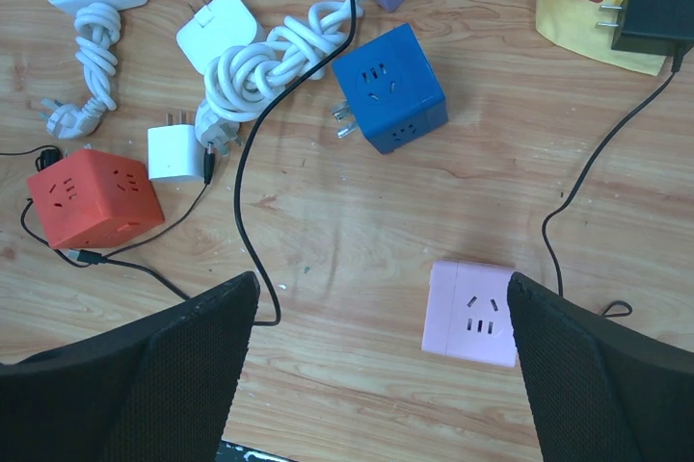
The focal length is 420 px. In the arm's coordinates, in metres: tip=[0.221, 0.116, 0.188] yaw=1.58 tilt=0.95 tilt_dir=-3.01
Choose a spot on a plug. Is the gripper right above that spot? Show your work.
Plug: pixel (394, 103)
Going straight down, the gripper lands at: (429, 270)
Gap right in the picture ≈ -0.016 m
Gap up in the picture ≈ 0.110 m
Picture right, in the arm's axes = (cos(yaw), sin(yaw)) = (cos(1.58), sin(1.58)) = (-0.009, 1.000)
Picture up, in the arm's axes = (-sin(yaw), cos(yaw)) = (-1.000, -0.009)
Move = gap right · picture right + gap up · picture up = -0.016 · (-0.009, 1.000) + 0.110 · (-1.000, -0.009) = (-0.110, -0.017) m
New position = tip + move = (0.221, 0.116) + (-0.110, -0.017) = (0.111, 0.099) m
Distance to move = √((-0.110)² + (-0.017)²) = 0.111 m
Lined up (within 0.02 m)? 0.111 ≥ 0.02, so no
